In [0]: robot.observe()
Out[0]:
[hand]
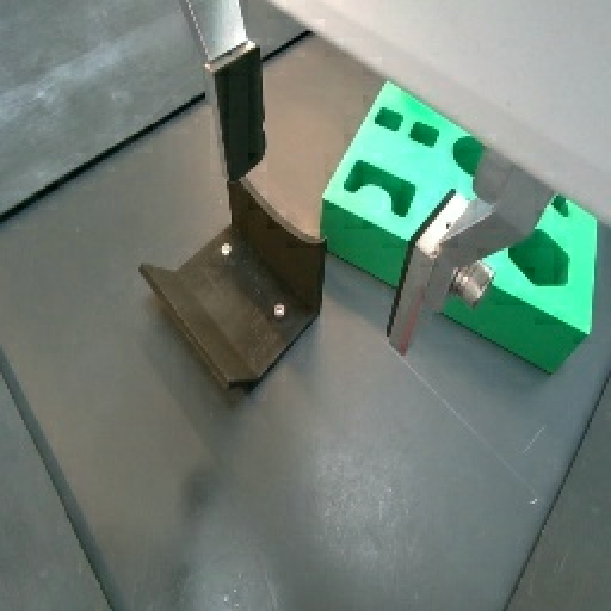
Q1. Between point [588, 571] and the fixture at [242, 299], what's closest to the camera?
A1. point [588, 571]

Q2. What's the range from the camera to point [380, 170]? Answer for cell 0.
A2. 36.2 cm

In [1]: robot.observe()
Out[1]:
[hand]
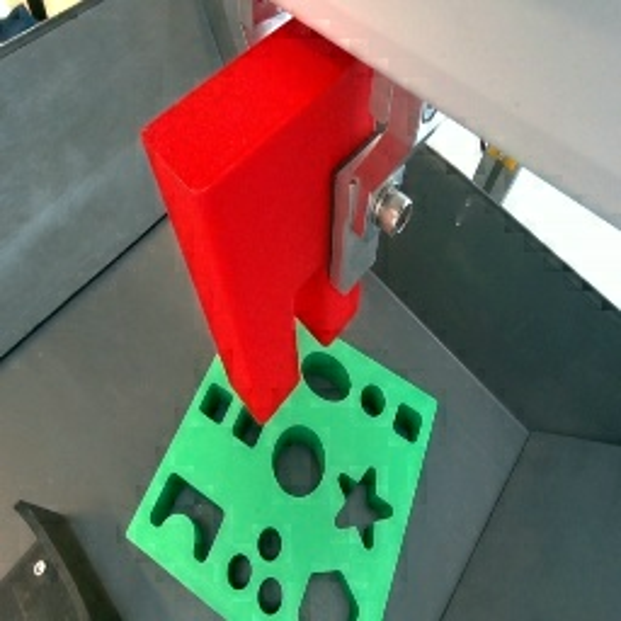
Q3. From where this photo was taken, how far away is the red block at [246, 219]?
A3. 10.5 cm

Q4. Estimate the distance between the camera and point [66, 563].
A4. 33.1 cm

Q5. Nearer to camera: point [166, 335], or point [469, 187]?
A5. point [469, 187]

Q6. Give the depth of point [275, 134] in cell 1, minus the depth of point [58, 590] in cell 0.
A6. -12.4 cm

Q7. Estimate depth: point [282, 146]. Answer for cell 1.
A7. 10.1 cm

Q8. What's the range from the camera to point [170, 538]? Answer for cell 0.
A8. 25.8 cm

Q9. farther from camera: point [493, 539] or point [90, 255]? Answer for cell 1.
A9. point [90, 255]

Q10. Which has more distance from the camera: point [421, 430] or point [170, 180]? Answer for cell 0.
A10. point [170, 180]

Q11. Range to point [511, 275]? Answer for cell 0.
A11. 30.5 cm

